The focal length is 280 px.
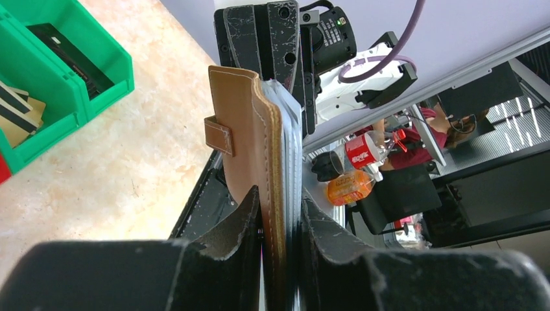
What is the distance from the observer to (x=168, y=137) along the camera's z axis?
0.574 meters

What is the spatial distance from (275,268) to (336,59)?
0.245 metres

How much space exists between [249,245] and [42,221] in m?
0.399

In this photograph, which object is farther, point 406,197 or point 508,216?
point 508,216

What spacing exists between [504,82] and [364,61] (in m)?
0.752

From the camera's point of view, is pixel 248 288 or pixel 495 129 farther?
pixel 495 129

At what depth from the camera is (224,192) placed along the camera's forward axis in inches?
24.95

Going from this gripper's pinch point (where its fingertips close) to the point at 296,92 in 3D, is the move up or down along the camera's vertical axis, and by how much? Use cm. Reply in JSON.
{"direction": "up", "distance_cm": 6.7}

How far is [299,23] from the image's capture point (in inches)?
8.33

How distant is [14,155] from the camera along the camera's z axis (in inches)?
12.64

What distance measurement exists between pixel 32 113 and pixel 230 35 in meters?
0.359

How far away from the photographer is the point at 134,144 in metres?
0.505

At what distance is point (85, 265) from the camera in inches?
1.25

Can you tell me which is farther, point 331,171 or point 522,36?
point 331,171

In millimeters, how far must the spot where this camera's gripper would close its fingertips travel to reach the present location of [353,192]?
884

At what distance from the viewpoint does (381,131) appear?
0.940 meters

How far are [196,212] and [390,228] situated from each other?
9.945 feet

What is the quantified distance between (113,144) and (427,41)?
31.43 inches

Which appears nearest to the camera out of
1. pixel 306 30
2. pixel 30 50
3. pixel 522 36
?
pixel 306 30

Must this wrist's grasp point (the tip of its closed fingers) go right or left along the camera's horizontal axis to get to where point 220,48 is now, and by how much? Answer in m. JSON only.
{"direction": "left", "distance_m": 0.043}

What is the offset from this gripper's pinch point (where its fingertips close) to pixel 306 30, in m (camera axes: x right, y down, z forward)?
(0.021, -0.119, 0.071)

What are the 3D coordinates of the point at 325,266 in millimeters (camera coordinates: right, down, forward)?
(10, 24, 60)

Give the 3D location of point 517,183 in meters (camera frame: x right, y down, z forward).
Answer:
(3.465, 0.412, 4.034)

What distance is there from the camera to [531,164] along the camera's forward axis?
13.135ft

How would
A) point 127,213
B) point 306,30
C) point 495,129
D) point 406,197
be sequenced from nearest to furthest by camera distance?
point 306,30, point 127,213, point 406,197, point 495,129

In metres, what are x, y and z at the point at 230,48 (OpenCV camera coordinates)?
(-0.034, -0.074, 0.194)

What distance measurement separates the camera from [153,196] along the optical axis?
49.4cm
